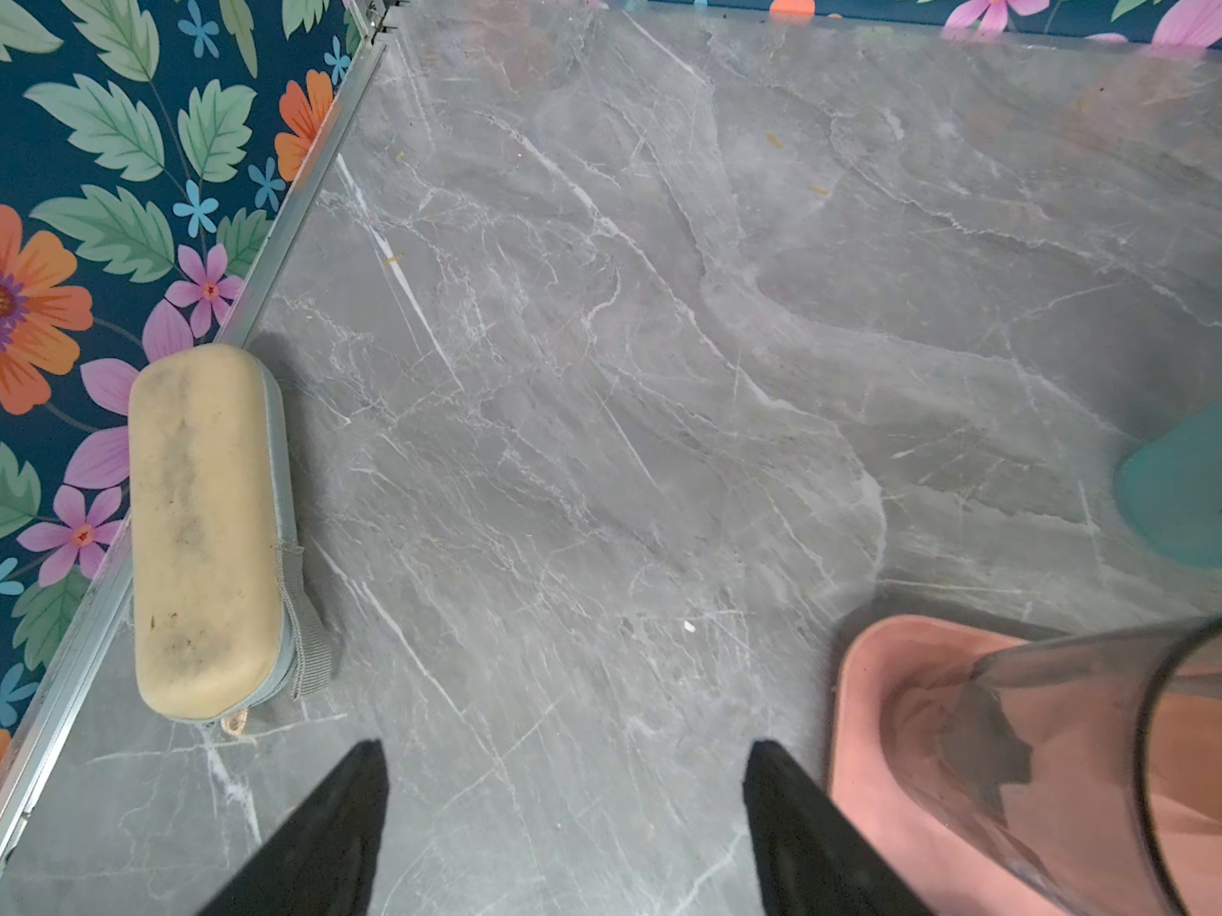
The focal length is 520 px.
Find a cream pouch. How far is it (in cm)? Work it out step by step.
Pixel: (228, 619)
Endpoints: (175, 355), (240, 710)
Size in pixels = sqrt((240 - 175)^2 + (710 - 355)^2) = 361 px
Physical size: about 17.4 cm
Depth = focal length * physical size / size in pixels = 520 * 17.4 / 361 = 25.1 cm
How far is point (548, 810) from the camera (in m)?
0.24
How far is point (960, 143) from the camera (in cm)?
32.8
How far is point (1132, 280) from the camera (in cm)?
29.0
